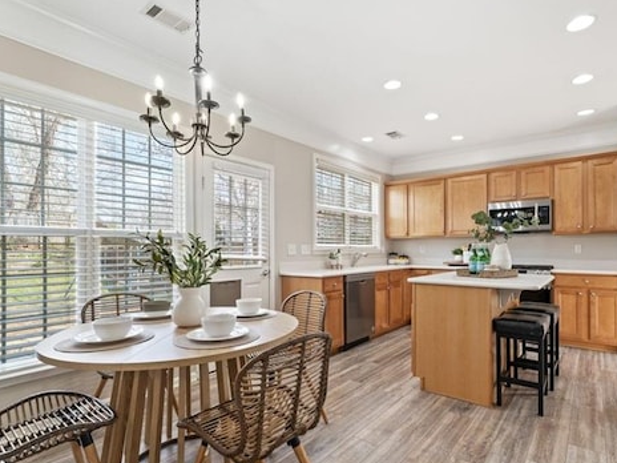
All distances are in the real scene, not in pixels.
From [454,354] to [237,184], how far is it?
8.61 feet

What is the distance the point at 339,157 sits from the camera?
5.14 meters

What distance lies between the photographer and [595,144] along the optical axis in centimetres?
435

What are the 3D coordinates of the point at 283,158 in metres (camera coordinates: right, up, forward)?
(-0.27, 0.86, 4.29)

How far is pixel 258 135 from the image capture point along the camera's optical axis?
13.0ft

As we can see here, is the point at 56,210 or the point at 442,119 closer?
the point at 56,210

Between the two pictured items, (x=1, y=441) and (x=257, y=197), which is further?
(x=257, y=197)

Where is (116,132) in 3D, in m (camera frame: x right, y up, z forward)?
(-1.48, 0.76, 2.90)

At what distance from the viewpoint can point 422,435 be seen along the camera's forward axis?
219 cm

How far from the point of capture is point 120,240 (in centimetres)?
288

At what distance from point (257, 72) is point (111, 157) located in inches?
55.5

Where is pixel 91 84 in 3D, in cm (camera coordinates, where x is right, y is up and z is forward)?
(-158, 107, 277)

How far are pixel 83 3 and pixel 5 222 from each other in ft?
4.83

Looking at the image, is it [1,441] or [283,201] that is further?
[283,201]

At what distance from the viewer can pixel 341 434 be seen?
2.26 metres

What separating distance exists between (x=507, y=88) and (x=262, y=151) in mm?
2584

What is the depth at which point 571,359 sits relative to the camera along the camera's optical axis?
11.6ft

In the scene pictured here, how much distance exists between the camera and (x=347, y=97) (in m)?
3.71

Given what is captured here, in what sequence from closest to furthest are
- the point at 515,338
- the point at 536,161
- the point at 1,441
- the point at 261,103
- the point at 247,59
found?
1. the point at 1,441
2. the point at 515,338
3. the point at 247,59
4. the point at 261,103
5. the point at 536,161

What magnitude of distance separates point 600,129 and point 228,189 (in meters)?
4.69

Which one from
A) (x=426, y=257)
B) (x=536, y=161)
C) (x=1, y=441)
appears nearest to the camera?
(x=1, y=441)

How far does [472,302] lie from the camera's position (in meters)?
2.64

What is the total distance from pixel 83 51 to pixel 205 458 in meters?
2.81
